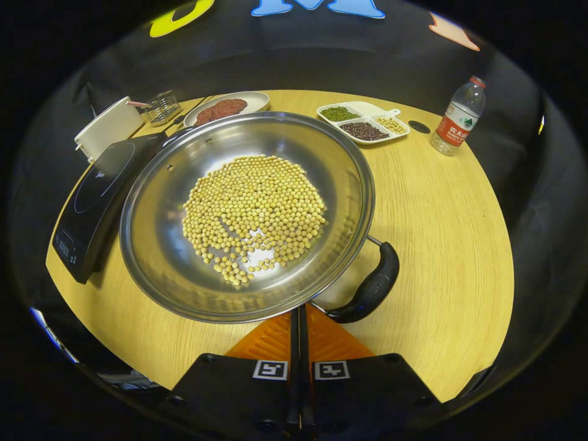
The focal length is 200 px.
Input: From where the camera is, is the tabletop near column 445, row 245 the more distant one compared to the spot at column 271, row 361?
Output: yes
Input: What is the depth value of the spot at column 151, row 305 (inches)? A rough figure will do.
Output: It's 7 in away.
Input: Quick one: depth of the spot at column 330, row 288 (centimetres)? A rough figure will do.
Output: Somewhere near 19 cm.
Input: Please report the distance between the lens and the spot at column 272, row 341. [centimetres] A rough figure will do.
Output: It's 9 cm away.
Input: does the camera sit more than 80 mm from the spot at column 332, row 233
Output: yes
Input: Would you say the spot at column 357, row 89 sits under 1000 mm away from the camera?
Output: yes
